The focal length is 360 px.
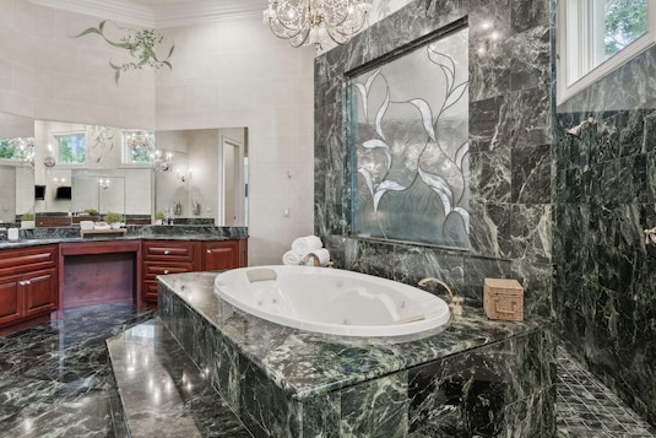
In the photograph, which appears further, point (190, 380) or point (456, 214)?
point (456, 214)

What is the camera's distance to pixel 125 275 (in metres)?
4.13

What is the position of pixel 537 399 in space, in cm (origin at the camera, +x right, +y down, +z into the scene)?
(91, 78, 165)

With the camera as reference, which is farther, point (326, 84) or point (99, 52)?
point (99, 52)

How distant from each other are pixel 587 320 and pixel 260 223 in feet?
9.95

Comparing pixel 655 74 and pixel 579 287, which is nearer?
pixel 655 74

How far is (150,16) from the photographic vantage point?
4157 mm

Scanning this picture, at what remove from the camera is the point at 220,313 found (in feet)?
6.07

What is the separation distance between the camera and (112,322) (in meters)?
3.43

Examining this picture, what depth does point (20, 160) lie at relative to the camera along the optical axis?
3522mm

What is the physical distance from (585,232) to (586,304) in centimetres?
48

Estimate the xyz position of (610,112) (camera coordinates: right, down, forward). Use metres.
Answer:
(1.64, -0.63, 2.19)

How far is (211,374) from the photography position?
66.8 inches

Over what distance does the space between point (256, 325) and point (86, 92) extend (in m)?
3.80

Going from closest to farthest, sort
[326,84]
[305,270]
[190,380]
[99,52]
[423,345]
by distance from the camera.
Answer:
1. [423,345]
2. [190,380]
3. [305,270]
4. [326,84]
5. [99,52]

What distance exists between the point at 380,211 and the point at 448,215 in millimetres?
612

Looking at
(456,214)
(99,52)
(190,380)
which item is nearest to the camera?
(190,380)

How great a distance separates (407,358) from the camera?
1.32 metres

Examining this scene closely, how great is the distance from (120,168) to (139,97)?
87 cm

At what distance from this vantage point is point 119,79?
4086 millimetres

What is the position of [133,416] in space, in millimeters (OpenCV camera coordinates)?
(-804, 810, 1481)

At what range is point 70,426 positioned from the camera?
6.07ft

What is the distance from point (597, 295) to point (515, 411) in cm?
127
